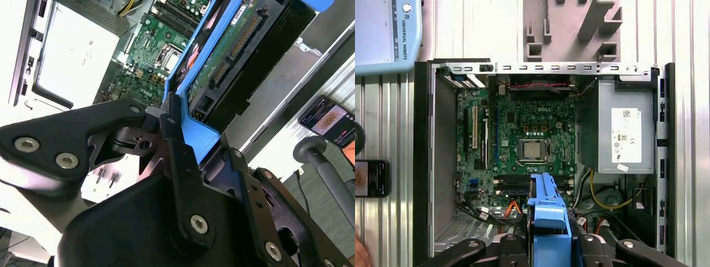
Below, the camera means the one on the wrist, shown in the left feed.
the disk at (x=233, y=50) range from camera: 4.6 in.
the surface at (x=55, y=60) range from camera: 11.1 in.
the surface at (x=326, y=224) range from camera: 79.8 in.
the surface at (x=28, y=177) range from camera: 2.5 in.
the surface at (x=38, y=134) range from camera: 2.8 in.
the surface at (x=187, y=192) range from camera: 2.9 in.
